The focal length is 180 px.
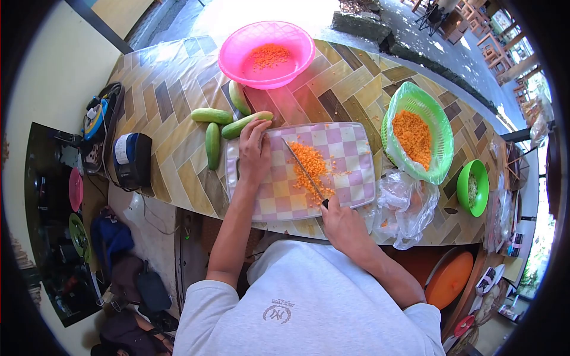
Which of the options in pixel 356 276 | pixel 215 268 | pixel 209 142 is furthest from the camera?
pixel 209 142

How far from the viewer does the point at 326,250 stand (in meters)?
0.394

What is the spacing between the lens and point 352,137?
42.2 centimetres

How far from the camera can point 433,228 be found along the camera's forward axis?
42.9 centimetres

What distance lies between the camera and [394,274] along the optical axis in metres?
0.255

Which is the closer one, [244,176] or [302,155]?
[244,176]

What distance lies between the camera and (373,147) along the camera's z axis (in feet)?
1.457

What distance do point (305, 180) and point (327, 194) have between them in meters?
0.063

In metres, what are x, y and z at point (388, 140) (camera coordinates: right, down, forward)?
(0.220, -0.068, 0.331)

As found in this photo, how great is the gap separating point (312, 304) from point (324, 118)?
16.27 inches

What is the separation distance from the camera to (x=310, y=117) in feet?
1.480

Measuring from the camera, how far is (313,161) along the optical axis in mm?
425

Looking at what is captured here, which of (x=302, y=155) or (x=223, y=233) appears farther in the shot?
(x=302, y=155)

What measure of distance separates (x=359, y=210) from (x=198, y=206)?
0.417 metres

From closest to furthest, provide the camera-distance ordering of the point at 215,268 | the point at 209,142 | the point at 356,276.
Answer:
1. the point at 356,276
2. the point at 215,268
3. the point at 209,142

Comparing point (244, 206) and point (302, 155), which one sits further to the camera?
point (302, 155)

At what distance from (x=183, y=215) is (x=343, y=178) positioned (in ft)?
2.122

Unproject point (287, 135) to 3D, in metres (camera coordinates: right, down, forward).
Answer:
(0.009, -0.092, 0.436)

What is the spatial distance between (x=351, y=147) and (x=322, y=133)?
0.266ft

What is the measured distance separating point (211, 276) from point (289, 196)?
0.260 m

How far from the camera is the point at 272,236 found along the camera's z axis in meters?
0.498

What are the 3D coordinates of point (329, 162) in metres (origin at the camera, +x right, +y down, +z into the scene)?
(0.110, -0.025, 0.428)

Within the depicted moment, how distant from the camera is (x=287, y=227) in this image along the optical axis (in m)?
0.425
